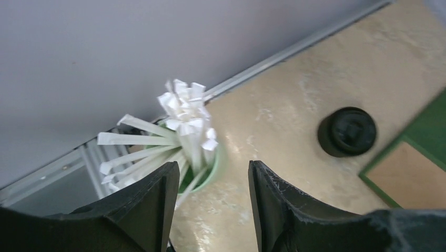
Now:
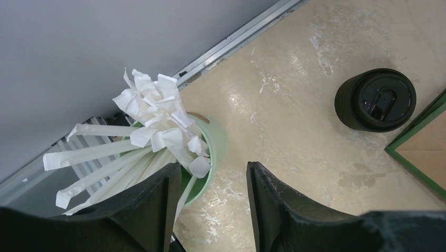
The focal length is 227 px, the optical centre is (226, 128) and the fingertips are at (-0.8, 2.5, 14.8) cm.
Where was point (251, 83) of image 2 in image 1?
[249, 112]
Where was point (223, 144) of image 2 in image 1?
[223, 158]
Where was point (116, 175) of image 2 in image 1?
[140, 162]
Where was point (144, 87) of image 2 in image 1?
[181, 91]
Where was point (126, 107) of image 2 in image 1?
[166, 103]
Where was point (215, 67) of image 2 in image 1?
[221, 98]
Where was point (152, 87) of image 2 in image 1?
[186, 91]
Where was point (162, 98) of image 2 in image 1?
[192, 99]
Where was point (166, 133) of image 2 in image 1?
[192, 121]
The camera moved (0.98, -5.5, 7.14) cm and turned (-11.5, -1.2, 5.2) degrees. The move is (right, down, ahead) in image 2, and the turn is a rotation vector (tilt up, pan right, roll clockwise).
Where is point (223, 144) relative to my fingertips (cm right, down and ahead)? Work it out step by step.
Same point in image 1: (223, 158)
Lens distortion: small
Corrected for the turn = (223, 158) rotated by (11.5, 1.2, -5.2) degrees = (228, 112)
Shift in y = 112 - 144 = -32 px
Pixels from centre = 112 - 128 = -16 px
Depth = (focal length × move down - pixels from centre × move ahead) / shift = (227 × (-5.5) - (-16) × 7.14) / (-32) = (-1248.5 - (-114.24)) / (-32) = -1134.26 / (-32) = 35.4 cm
Right of the camera = (x - centre x) × depth / focal length = (223 - 226) × 35.4 / 227 = -0.5 cm
Down from the camera = (y - centre y) × depth / focal length = (144 - 128) × 35.4 / 227 = 2.5 cm
Offset = (right, down, depth) - fingertips = (-0.5, 2.5, 35.4) - (-0.8, 2.5, 14.8) = (0.3, 0.0, 20.6) cm
Between the fingers? no
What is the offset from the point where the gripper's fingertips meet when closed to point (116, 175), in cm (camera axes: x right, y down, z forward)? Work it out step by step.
Same point in image 1: (140, 162)
Lens distortion: small
Corrected for the turn = (140, 162) rotated by (11.5, 1.2, -5.2) degrees = (148, 123)
Shift in y = 123 - 175 = -52 px
Pixels from centre = 123 - 128 = -5 px
Depth = (focal length × move down - pixels from centre × move ahead) / shift = (227 × (-5.5) - (-5) × 7.14) / (-52) = (-1248.5 - (-35.7)) / (-52) = -1212.8 / (-52) = 23.3 cm
Right of the camera = (x - centre x) × depth / focal length = (116 - 226) × 23.3 / 227 = -11.3 cm
Down from the camera = (y - centre y) × depth / focal length = (175 - 128) × 23.3 / 227 = 4.8 cm
Offset = (right, down, depth) - fingertips = (-11.3, 4.8, 23.3) - (-0.8, 2.5, 14.8) = (-10.5, 2.3, 8.5) cm
Between the fingers? no
